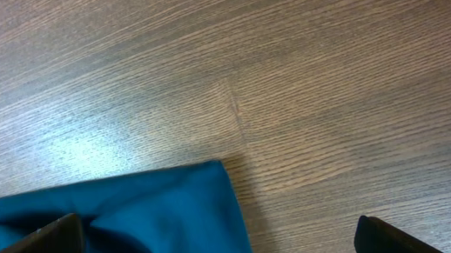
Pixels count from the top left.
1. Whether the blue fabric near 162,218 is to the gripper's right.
No
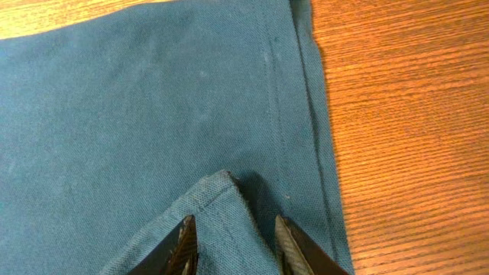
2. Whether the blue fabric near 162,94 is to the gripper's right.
No
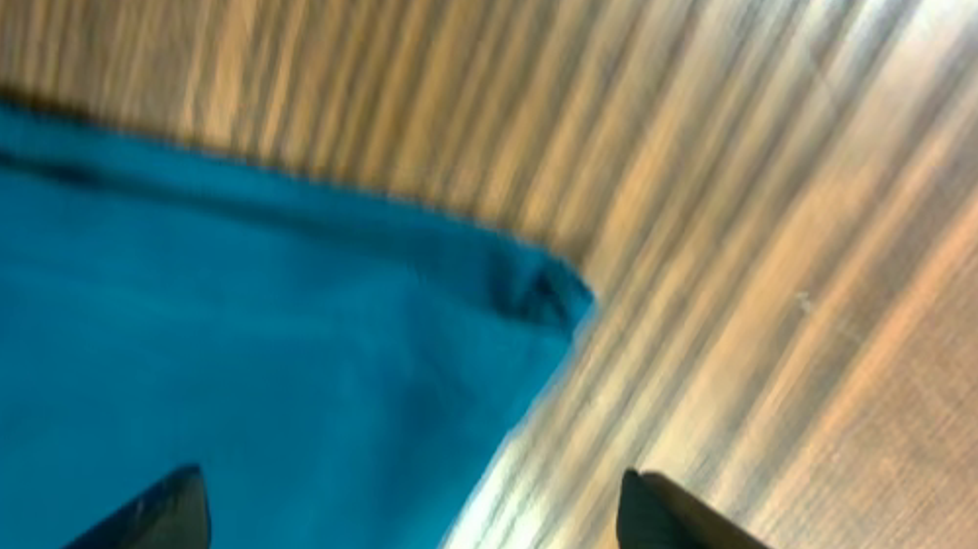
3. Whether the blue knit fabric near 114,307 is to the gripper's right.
No
